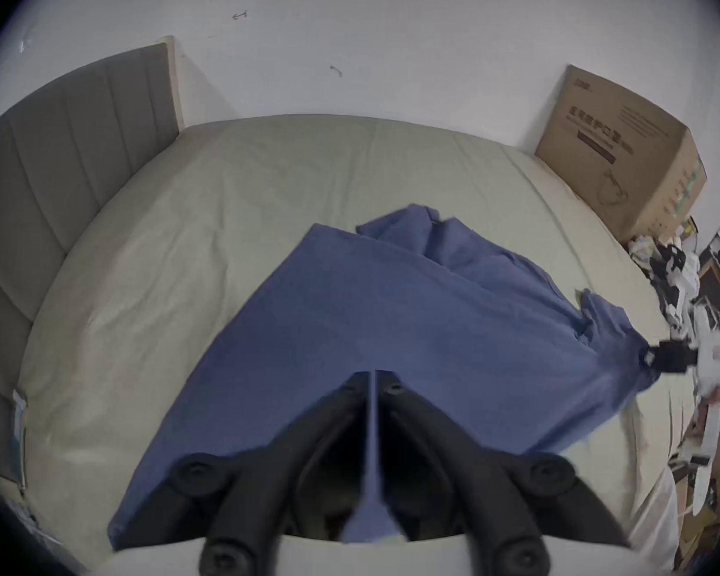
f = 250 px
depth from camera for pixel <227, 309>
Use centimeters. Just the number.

24.8

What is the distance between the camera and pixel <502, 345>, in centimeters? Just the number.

25.2

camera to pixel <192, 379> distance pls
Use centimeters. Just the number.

19.7

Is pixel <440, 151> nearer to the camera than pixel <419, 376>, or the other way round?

pixel <419, 376>

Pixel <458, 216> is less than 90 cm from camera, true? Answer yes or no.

yes

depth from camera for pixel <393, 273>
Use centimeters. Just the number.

29.9

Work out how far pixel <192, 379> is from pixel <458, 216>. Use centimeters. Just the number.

44.5

